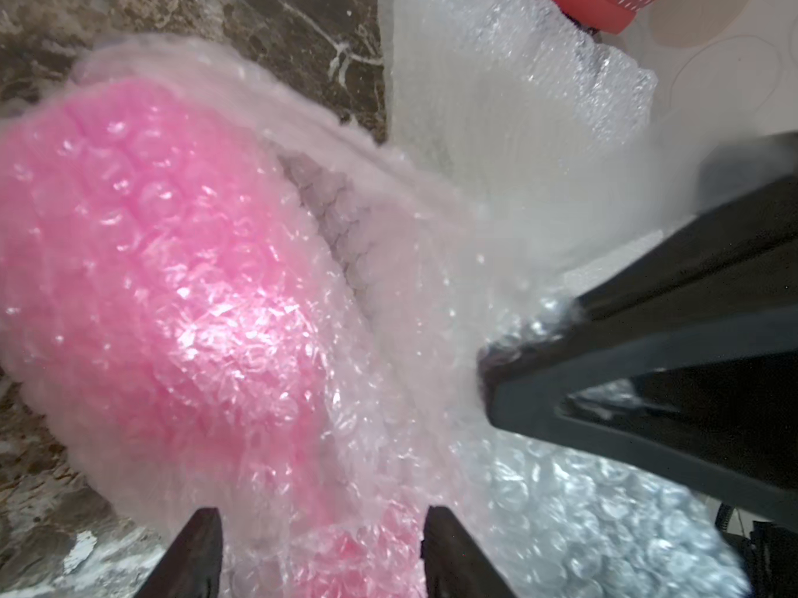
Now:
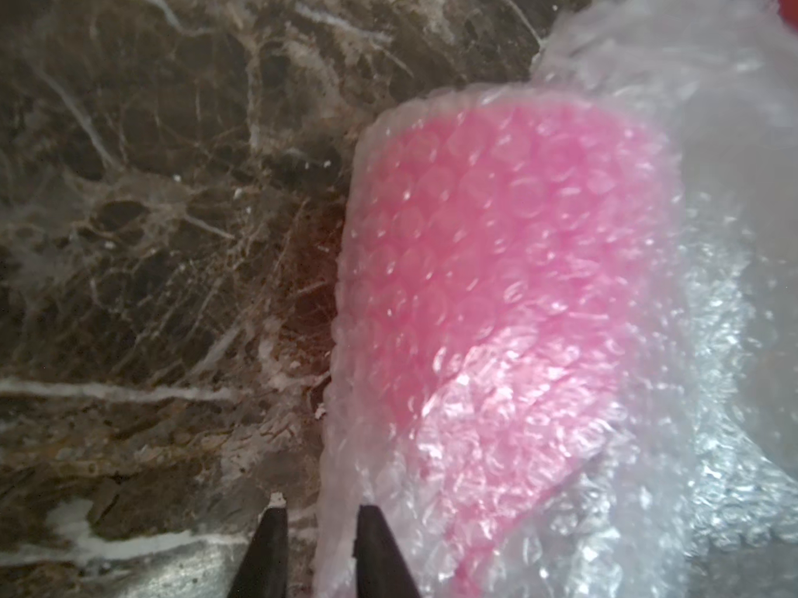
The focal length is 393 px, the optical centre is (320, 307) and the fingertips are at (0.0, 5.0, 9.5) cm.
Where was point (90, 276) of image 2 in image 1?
out of view
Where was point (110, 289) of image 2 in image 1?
out of view
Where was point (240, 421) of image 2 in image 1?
[28, 471]
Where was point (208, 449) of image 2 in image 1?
out of view
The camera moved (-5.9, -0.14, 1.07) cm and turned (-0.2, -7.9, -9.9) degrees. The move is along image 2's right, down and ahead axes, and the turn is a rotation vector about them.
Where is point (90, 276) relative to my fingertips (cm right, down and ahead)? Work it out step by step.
In image 1: out of view, so can't triangulate
Depth by eye ≈ 11.6 cm
Right of the camera = (x - centre x) · depth / focal length = (90 - 320) · 11.6 / 393 = -6.8 cm
Down from the camera = (y - centre y) · depth / focal length = (276 - 307) · 11.6 / 393 = -0.9 cm
Offset = (right, down, depth) - fingertips = (-6.8, -0.9, 11.6) - (0.0, 5.0, 9.5) = (-6.8, -5.9, 2.1) cm
Between the fingers? no
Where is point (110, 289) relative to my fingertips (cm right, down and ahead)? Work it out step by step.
In image 1: out of view, so can't triangulate
Depth by eye ≈ 11.8 cm
Right of the camera = (x - centre x) · depth / focal length = (110 - 320) · 11.8 / 393 = -6.3 cm
Down from the camera = (y - centre y) · depth / focal length = (289 - 307) · 11.8 / 393 = -0.5 cm
Offset = (right, down, depth) - fingertips = (-6.3, -0.5, 11.8) - (0.0, 5.0, 9.5) = (-6.3, -5.5, 2.3) cm
Between the fingers? no
